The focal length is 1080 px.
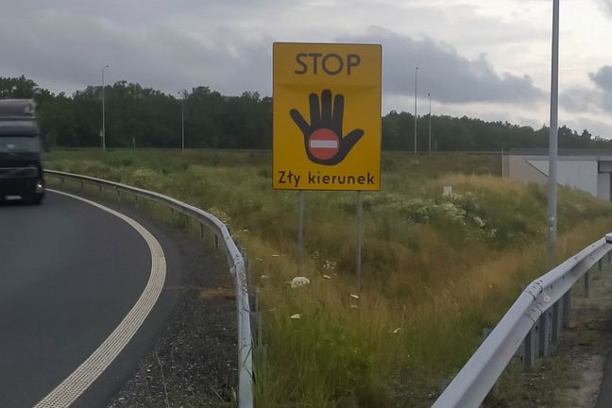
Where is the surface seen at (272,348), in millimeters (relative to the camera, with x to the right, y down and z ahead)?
(-273, 1177, 8741)

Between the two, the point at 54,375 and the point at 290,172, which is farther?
the point at 290,172

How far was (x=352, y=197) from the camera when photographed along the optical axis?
40.1 m

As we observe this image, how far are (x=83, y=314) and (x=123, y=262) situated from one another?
5973 mm

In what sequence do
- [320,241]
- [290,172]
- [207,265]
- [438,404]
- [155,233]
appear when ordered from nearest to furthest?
[438,404] → [290,172] → [207,265] → [155,233] → [320,241]

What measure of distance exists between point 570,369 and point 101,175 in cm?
3718

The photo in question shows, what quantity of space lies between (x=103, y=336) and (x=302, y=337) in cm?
332

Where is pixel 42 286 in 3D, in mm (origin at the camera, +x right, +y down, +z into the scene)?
(-3879, 1214, 15616)

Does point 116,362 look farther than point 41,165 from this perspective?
No

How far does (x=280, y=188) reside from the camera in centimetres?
1311

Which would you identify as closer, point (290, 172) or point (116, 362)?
point (116, 362)

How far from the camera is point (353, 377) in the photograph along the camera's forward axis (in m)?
8.15

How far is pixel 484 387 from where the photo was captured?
691 cm

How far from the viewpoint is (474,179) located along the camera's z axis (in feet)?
179

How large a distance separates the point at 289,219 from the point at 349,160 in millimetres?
17143

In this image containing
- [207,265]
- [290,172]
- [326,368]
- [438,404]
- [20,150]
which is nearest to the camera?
[438,404]

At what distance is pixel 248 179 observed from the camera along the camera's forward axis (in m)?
47.8

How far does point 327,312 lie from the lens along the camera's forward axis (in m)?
10.2

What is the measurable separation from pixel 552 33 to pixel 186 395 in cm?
1674

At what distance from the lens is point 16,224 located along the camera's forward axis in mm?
27452

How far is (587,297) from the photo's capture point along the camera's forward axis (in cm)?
1612

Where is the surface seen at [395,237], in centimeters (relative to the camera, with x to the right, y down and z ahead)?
(255, 97, 3139)

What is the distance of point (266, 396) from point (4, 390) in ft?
8.20
